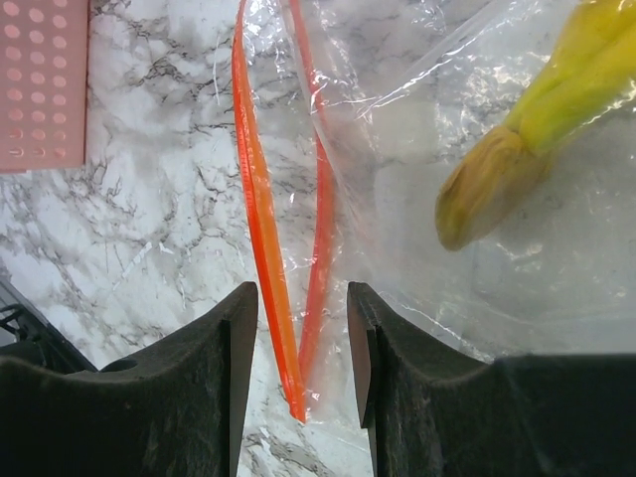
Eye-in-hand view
[request] Find the distance between the surface at <327, 407> and the camera.
(A) 47.9 centimeters (B) 10.6 centimeters (C) 5.0 centimeters (D) 22.5 centimeters
[reply] D
[request] Find the distance between the surface at <354, 432> and the camera.
(A) 38.4 centimeters (B) 21.6 centimeters
[reply] B
[request] Find the distance between the surface at <182, 113> and the camera.
(A) 26.5 centimeters (B) 47.9 centimeters (C) 14.7 centimeters (D) 8.1 centimeters
[reply] A
[request] Find the distance between the surface at <547, 301> and the camera.
(A) 14.9 centimeters (B) 64.4 centimeters (C) 24.3 centimeters (D) 39.5 centimeters
[reply] A
[request] Find the distance between the surface at <532, 223> and the camera.
(A) 4.9 centimeters (B) 8.5 centimeters (C) 14.8 centimeters (D) 2.8 centimeters
[reply] C
[request] Find the distance between the surface at <380, 26> and the camera.
(A) 17.3 centimeters (B) 98.5 centimeters (C) 30.9 centimeters (D) 55.2 centimeters
[reply] A
[request] Quick one: depth of the surface at <194, 415>?
(A) 18.9 centimeters (B) 11.3 centimeters (C) 31.5 centimeters (D) 6.8 centimeters
[reply] D
